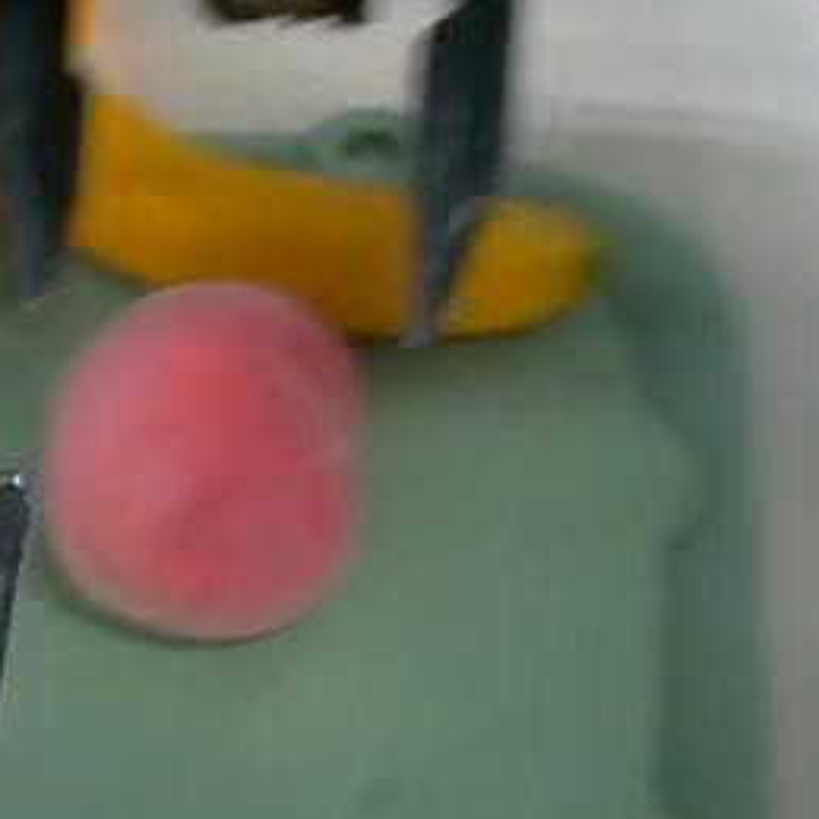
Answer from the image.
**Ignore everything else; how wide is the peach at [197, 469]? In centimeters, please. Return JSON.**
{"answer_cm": 5.8}

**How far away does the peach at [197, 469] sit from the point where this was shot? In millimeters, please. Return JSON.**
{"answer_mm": 226}

